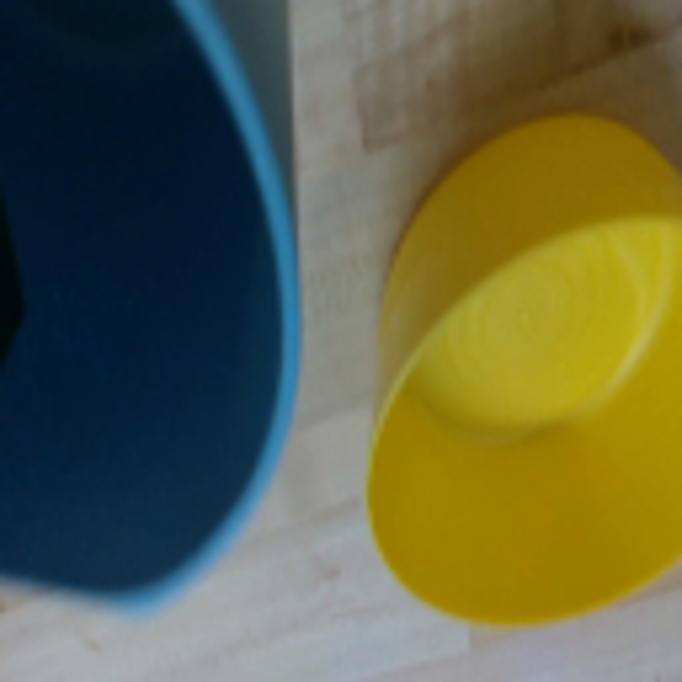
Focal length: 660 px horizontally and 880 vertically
Can you see the cup? True or false?
=> true
Give me the depth of the spot at (x=386, y=615). (in metres)
=> 0.297 m
need distance the spot at (x=567, y=466) to the spot at (x=125, y=55)
(in metres)
=> 0.173 m
